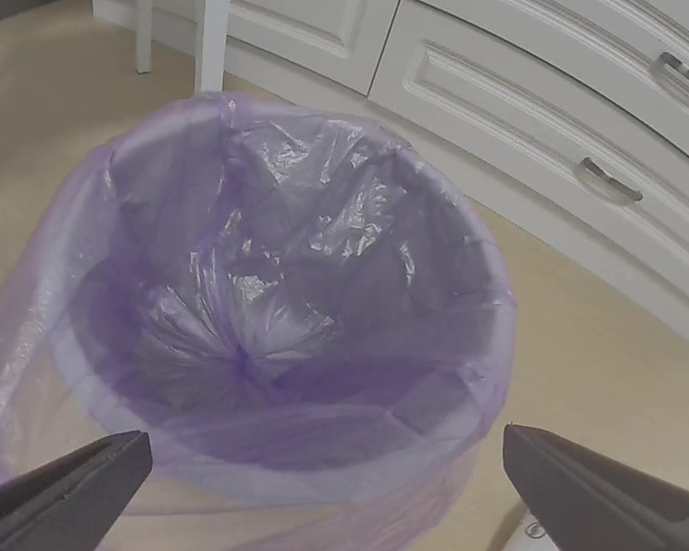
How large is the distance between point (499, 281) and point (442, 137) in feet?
1.529

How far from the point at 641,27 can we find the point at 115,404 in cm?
61.5

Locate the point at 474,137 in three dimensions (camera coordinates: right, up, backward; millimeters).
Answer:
(208, 214, -569)

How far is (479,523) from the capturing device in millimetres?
345

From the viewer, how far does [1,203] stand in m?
0.388

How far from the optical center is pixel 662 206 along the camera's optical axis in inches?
19.11

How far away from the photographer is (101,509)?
0.065 m

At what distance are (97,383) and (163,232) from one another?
124mm

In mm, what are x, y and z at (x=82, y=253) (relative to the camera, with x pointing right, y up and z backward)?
(-117, 8, -149)

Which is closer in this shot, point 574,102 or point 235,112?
point 235,112

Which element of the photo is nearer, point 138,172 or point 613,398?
point 138,172

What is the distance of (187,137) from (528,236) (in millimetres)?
601

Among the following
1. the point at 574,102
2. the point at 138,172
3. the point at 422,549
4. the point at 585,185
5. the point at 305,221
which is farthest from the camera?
the point at 585,185

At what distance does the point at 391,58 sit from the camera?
0.541 m

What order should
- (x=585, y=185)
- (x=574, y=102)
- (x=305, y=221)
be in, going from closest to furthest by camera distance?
(x=305, y=221)
(x=574, y=102)
(x=585, y=185)

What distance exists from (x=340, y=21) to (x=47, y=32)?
0.737 metres

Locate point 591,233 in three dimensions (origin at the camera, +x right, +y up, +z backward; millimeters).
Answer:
(415, 64, -582)

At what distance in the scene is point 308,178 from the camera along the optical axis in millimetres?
248

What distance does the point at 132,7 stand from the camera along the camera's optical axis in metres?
0.679

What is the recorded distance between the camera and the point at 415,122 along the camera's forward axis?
0.599 meters

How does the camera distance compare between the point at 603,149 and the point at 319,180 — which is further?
the point at 603,149

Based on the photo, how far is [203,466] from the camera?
0.369 feet

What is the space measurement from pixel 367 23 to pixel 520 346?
1.710 ft
